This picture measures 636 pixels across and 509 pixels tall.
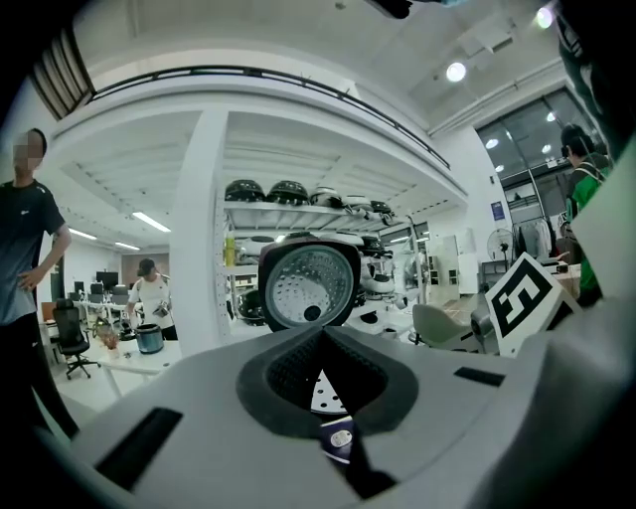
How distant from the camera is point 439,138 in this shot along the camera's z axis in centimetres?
315.5

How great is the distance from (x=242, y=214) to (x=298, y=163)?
1386 millimetres

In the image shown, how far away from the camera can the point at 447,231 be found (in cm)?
346.2

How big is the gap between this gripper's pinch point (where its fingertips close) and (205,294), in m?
0.818

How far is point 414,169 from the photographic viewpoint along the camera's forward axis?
5.846 feet

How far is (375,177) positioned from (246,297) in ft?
8.707

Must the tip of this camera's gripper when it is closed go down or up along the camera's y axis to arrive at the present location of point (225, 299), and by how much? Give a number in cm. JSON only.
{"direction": "down", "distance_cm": 22.3}

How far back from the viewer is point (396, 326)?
1.422 metres

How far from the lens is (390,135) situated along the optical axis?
4.865ft

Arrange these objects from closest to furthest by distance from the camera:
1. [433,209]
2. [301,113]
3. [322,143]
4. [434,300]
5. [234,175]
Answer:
[301,113], [322,143], [234,175], [434,300], [433,209]

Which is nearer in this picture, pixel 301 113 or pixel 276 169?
pixel 301 113

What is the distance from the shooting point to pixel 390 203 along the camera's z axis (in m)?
3.619

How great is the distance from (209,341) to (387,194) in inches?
145.94

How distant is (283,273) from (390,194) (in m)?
3.527

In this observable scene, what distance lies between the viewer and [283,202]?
38.57 inches

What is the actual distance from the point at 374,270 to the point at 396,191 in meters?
2.587

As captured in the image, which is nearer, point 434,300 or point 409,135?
point 409,135

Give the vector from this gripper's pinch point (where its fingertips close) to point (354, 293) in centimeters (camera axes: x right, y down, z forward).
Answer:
(8.4, 5.6, 27.7)

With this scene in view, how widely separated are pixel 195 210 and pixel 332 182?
2059mm

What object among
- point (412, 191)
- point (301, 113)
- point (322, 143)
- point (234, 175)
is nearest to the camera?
point (301, 113)

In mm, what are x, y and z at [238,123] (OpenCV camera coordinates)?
(-680, -1076, 926)

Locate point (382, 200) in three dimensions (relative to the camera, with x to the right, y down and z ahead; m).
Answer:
(1.538, -1.297, 3.440)

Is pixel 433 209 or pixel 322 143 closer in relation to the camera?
pixel 322 143

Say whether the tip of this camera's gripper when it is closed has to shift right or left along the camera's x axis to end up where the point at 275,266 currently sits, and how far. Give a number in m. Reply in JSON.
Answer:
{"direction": "left", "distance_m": 0.103}

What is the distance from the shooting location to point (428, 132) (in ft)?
10.489

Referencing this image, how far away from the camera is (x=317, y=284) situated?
370 mm

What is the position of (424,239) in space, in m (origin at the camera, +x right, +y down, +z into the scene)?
(3.345, -0.435, 4.204)
